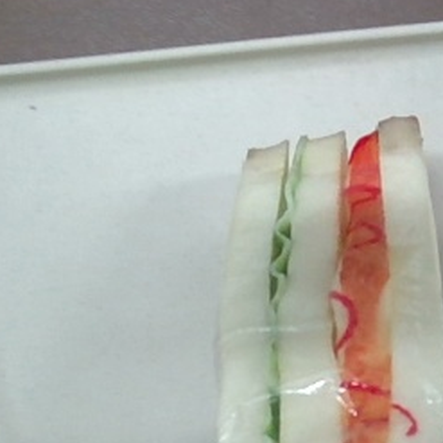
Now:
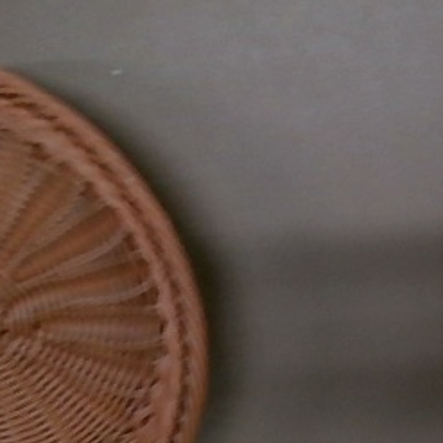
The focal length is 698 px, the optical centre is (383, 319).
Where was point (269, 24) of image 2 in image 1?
out of view
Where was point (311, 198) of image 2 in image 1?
out of view
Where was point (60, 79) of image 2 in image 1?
out of view
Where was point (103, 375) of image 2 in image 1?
out of view
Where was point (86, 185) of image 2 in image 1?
out of view
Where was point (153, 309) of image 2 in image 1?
out of view
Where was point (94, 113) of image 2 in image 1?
out of view
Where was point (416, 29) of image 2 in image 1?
out of view
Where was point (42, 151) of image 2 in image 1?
out of view
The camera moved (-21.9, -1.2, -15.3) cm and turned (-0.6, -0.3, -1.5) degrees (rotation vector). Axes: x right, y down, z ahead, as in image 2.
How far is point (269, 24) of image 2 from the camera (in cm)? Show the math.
In image 1: out of view, so can't triangulate
Depth by eye ≈ 36.9 cm
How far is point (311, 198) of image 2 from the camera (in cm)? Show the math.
In image 1: out of view, so can't triangulate
Depth by eye ≈ 39.3 cm
